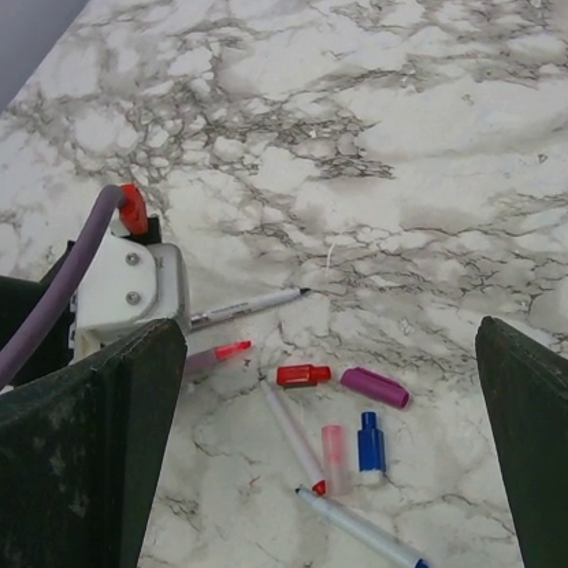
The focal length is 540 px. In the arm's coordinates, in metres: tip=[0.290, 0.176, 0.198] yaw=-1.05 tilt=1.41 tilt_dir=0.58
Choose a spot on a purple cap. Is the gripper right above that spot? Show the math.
Purple cap: at (375, 389)
Going straight down, the gripper lands at: (455, 454)
Gap right in the image ≈ -0.042 m
Gap up in the image ≈ 0.040 m
Image right, in the arm's axes = (cos(yaw), sin(yaw)) = (cos(-1.05), sin(-1.05)) = (0.498, -0.867)
Image up, in the arm's axes = (-sin(yaw), cos(yaw)) = (0.867, 0.498)
Move = gap right × image right + gap up × image up = -0.042 × (0.498, -0.867) + 0.040 × (0.867, 0.498) = (0.014, 0.056) m
Goal = tip + move = (0.290, 0.176) + (0.014, 0.056) = (0.304, 0.232) m
Distance to move = √(0.014² + 0.056²) = 0.058 m
Lined up (within 0.02 m)? 0.058 ≥ 0.02, so no
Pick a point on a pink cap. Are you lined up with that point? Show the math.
Pink cap: at (333, 450)
Going straight down, the gripper lands at: (455, 454)
Gap right in the image ≈ -0.070 m
Gap up in the image ≈ 0.007 m
Image right, in the arm's axes = (cos(yaw), sin(yaw)) = (cos(-1.05), sin(-1.05)) = (0.498, -0.867)
Image up, in the arm's axes = (-sin(yaw), cos(yaw)) = (0.867, 0.498)
Move = gap right × image right + gap up × image up = -0.070 × (0.498, -0.867) + 0.007 × (0.867, 0.498) = (-0.029, 0.064) m
Goal = tip + move = (0.290, 0.176) + (-0.029, 0.064) = (0.261, 0.240) m
Distance to move = √((-0.029)² + 0.064²) = 0.070 m
Lined up (within 0.02 m)? 0.070 ≥ 0.02, so no
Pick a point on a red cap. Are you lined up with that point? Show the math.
Red cap: at (305, 375)
Going straight down, the gripper lands at: (455, 454)
Gap right in the image ≈ -0.086 m
Gap up in the image ≈ 0.053 m
Image right, in the arm's axes = (cos(yaw), sin(yaw)) = (cos(-1.05), sin(-1.05)) = (0.498, -0.867)
Image up, in the arm's axes = (-sin(yaw), cos(yaw)) = (0.867, 0.498)
Move = gap right × image right + gap up × image up = -0.086 × (0.498, -0.867) + 0.053 × (0.867, 0.498) = (0.003, 0.101) m
Goal = tip + move = (0.290, 0.176) + (0.003, 0.101) = (0.293, 0.277) m
Distance to move = √(0.003² + 0.101²) = 0.101 m
Lined up (within 0.02 m)? 0.101 ≥ 0.02, so no
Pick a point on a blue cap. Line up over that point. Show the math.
Blue cap: at (370, 448)
Going straight down, the gripper lands at: (455, 454)
Gap right in the image ≈ -0.046 m
Gap up in the image ≈ 0.006 m
Image right, in the arm's axes = (cos(yaw), sin(yaw)) = (cos(-1.05), sin(-1.05)) = (0.498, -0.867)
Image up, in the arm's axes = (-sin(yaw), cos(yaw)) = (0.867, 0.498)
Move = gap right × image right + gap up × image up = -0.046 × (0.498, -0.867) + 0.006 × (0.867, 0.498) = (-0.018, 0.043) m
Goal = tip + move = (0.290, 0.176) + (-0.018, 0.043) = (0.272, 0.219) m
Distance to move = √((-0.018)² + 0.043²) = 0.047 m
Already lined up (within 0.02 m)? 0.047 ≥ 0.02, so no
